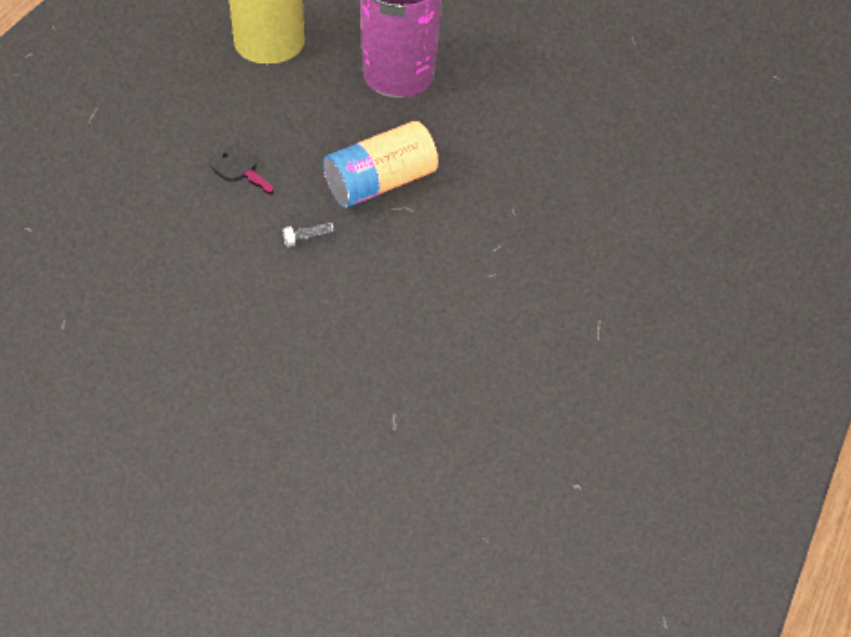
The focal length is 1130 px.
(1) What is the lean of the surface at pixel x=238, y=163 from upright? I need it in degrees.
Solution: 90 degrees
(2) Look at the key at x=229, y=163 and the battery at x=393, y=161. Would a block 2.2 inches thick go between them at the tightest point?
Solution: no
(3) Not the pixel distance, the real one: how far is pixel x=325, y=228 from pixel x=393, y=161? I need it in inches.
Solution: 2.2 inches
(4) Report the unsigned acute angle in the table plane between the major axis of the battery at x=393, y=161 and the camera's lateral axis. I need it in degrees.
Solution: 31 degrees
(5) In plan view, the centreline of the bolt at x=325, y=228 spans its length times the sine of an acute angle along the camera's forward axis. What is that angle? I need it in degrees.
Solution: 18 degrees
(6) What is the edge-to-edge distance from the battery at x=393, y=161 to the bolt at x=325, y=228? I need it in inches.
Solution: 0.6 inches
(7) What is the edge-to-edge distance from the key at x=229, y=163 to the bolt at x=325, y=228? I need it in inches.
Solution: 1.3 inches
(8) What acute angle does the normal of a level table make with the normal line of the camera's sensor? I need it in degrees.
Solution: 36 degrees
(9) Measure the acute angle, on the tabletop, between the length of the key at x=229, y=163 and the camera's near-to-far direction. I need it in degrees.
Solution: 50 degrees
